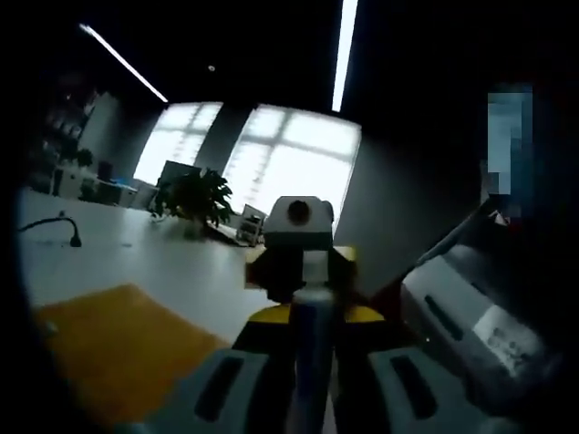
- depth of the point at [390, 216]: 7.9 feet
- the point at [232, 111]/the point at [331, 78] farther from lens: the point at [232, 111]
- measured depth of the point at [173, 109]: 11.0 feet
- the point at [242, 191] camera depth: 9.5 feet
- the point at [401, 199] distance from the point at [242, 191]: 7.8 feet
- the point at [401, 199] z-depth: 7.9 feet
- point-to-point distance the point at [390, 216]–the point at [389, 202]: 0.6 feet
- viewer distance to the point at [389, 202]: 8.0 feet
